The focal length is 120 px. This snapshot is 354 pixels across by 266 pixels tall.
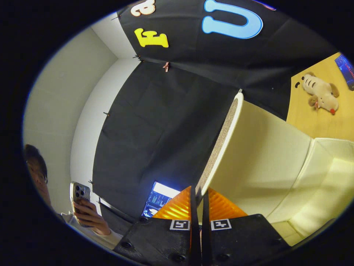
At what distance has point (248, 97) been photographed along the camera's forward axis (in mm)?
844

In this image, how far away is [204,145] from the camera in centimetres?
90.1

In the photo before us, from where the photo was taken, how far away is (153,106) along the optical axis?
1.07m

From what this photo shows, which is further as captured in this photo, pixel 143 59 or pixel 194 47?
pixel 143 59

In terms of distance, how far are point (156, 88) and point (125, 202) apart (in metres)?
1.37

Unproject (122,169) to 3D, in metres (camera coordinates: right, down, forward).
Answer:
(-0.559, 0.399, 1.065)

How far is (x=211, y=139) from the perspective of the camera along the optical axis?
0.89 metres

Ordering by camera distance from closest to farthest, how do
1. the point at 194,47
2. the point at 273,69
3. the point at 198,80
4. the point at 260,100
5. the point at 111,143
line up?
the point at 273,69, the point at 194,47, the point at 260,100, the point at 198,80, the point at 111,143

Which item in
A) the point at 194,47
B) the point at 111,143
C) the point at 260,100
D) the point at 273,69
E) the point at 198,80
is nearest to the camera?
the point at 273,69

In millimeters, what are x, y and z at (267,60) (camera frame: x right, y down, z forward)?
(532, -552, 471)

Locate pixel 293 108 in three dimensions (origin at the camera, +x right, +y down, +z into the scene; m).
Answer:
(0.579, -0.162, 0.393)

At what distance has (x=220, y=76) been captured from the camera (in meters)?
0.90

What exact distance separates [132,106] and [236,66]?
1016 mm

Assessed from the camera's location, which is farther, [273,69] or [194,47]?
[194,47]

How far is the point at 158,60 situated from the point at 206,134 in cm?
106.9

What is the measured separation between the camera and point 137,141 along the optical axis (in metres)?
1.06

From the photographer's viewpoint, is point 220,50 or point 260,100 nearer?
point 220,50

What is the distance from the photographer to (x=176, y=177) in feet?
3.05

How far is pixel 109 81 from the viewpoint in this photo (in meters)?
1.32

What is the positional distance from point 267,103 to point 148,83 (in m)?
1.15

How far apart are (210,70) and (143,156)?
3.405 ft

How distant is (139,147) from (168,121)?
14.42 inches

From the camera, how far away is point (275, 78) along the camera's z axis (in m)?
0.57
